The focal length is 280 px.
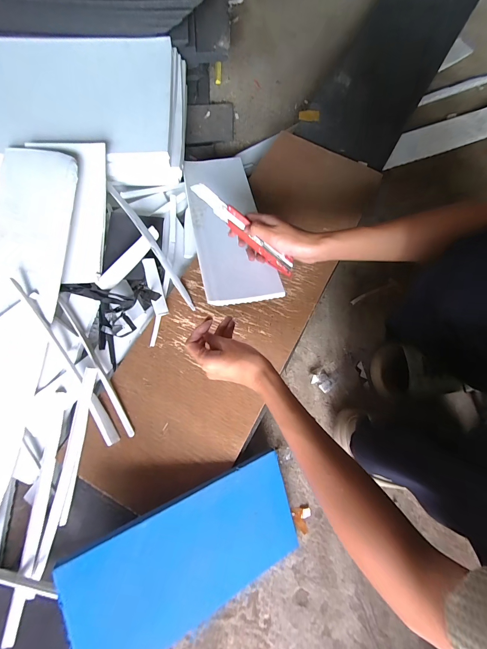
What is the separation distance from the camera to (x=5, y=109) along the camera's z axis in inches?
20.54

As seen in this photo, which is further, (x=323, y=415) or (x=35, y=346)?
(x=323, y=415)

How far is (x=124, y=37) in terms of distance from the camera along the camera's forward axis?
1.644 feet

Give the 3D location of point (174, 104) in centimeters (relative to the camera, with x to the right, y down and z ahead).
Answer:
(-13.0, -41.9, 49.1)

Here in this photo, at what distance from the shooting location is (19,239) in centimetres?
43.0

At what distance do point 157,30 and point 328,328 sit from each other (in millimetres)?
667

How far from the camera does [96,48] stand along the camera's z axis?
1.610ft

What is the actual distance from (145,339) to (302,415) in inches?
10.89

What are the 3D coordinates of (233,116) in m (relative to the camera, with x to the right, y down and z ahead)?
(-0.024, -0.513, 0.639)

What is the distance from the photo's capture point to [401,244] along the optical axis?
33.5cm

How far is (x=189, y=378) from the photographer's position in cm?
45.1

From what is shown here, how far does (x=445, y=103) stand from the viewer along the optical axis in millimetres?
672

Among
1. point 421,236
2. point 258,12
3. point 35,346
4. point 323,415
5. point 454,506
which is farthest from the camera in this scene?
point 258,12

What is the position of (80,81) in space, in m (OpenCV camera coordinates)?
(-0.311, -0.468, 0.497)

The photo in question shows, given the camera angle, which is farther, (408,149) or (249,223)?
(408,149)

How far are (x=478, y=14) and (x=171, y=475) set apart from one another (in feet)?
4.56

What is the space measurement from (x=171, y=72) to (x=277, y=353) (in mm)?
572

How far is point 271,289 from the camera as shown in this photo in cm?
41.7

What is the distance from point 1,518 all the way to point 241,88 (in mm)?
974

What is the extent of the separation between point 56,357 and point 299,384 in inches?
15.74

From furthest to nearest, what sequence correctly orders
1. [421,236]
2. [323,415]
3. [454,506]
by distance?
[323,415] → [454,506] → [421,236]

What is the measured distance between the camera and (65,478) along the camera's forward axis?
1.386 ft

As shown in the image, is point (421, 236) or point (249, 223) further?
point (249, 223)
